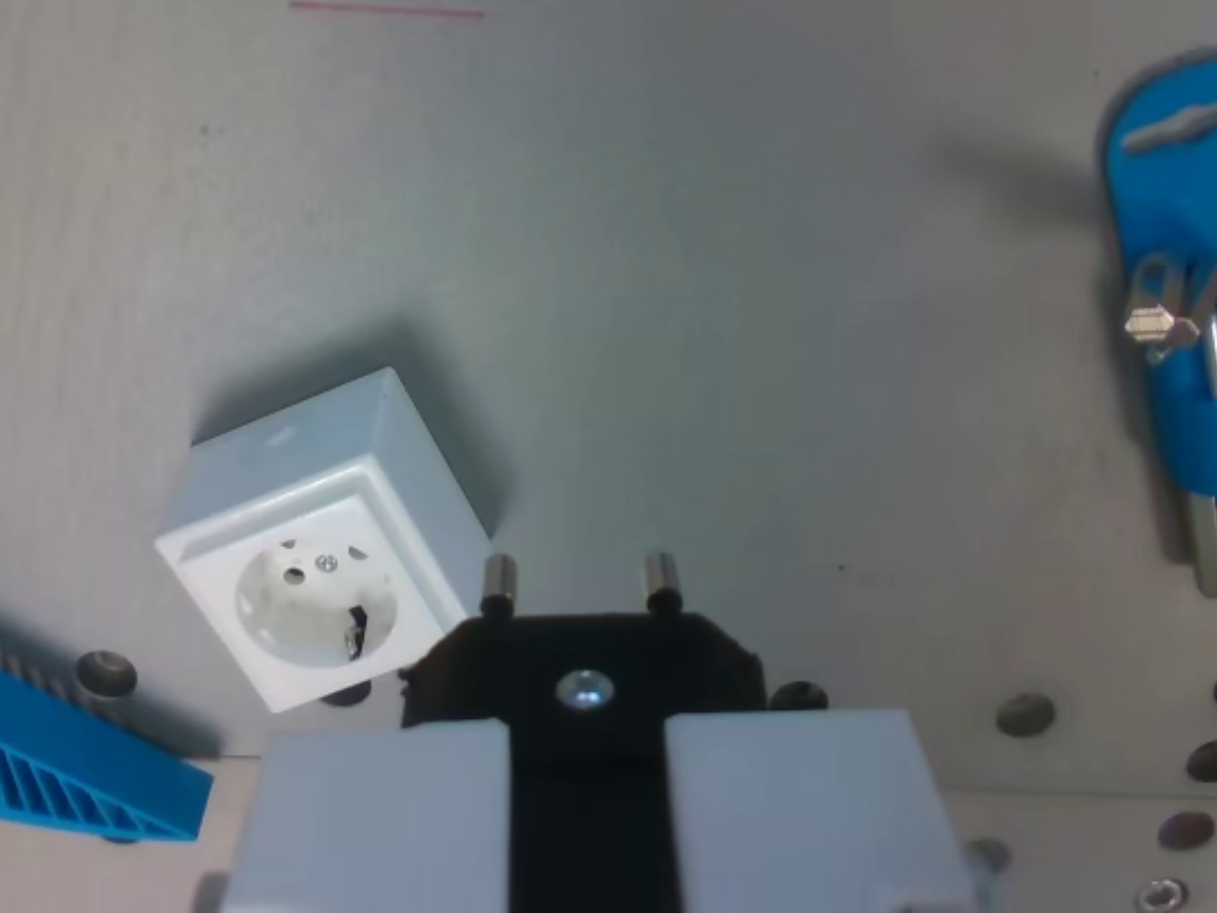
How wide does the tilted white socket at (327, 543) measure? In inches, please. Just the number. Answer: 2.9
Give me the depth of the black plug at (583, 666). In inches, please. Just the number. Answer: 4.6
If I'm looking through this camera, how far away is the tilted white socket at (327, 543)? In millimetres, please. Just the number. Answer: 353
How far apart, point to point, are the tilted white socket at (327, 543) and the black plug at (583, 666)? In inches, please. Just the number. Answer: 9.6
